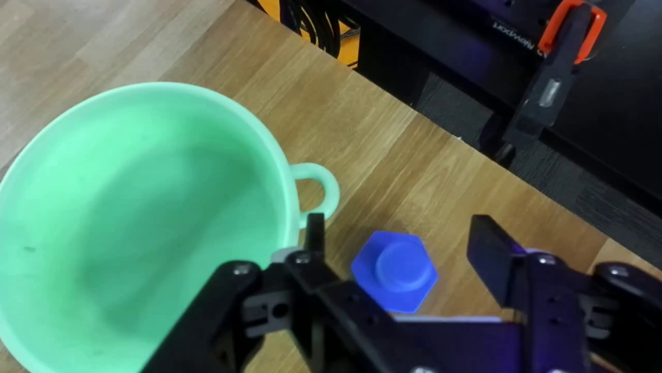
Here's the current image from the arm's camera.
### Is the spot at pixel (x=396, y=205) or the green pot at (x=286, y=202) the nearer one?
The green pot at (x=286, y=202), it seems.

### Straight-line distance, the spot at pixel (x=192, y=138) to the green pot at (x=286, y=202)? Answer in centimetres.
approx 9.9 centimetres

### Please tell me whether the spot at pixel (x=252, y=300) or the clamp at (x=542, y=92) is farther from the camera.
The clamp at (x=542, y=92) lies farther out.

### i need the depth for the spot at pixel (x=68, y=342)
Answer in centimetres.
About 20.1 centimetres.

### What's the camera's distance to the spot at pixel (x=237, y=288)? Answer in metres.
I'd say 0.105 metres.

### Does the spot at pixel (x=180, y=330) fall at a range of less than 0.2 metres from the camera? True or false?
True

